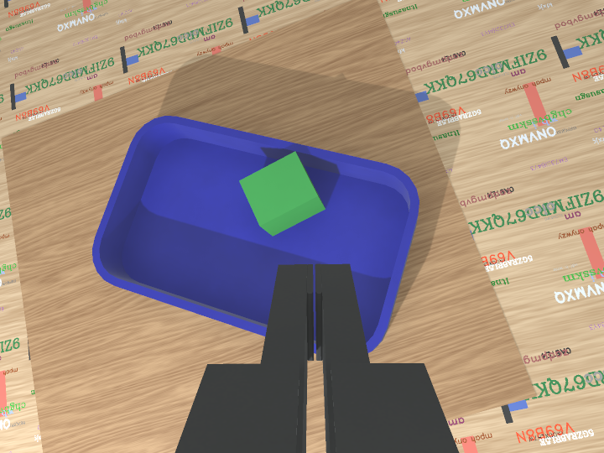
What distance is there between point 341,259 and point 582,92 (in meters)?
0.279

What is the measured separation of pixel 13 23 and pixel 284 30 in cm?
36.1

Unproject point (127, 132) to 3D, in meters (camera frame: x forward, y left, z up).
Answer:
(0.549, 0.199, 0.107)

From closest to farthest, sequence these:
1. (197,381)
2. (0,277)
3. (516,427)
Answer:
1. (516,427)
2. (197,381)
3. (0,277)

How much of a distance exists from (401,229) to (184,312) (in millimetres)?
231

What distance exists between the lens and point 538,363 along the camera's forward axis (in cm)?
41.7

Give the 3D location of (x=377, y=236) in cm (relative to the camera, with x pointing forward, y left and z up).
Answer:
(46.5, -7.3, -0.9)

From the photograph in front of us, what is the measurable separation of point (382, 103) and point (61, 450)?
477mm

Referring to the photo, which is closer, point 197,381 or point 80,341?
point 197,381

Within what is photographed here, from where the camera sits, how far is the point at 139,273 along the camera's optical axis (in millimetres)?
505

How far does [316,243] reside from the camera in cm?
47.5

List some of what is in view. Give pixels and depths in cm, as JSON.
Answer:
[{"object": "block", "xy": [282, 195], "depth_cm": 44.2}, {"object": "tray", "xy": [217, 237], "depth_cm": 49.6}]

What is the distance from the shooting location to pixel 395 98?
0.495m

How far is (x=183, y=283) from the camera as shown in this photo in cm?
49.3

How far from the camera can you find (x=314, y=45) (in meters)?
0.526

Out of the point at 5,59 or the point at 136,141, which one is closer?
the point at 136,141

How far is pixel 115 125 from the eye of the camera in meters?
0.554

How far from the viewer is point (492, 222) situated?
45.0 cm
